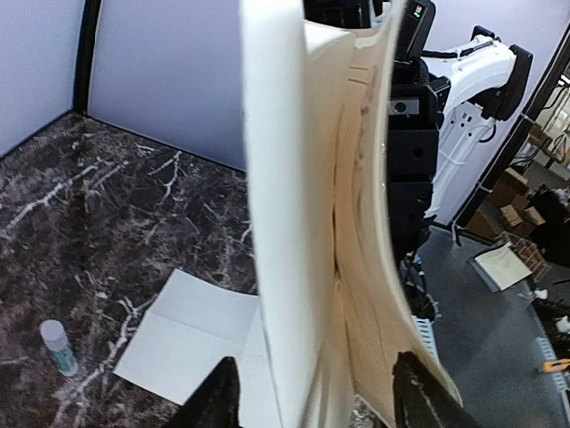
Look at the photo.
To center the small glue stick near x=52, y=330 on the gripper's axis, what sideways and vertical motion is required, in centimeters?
It's 23.7 cm left and 12.3 cm down in the gripper's frame.

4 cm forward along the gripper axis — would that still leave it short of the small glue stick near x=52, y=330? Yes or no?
Yes

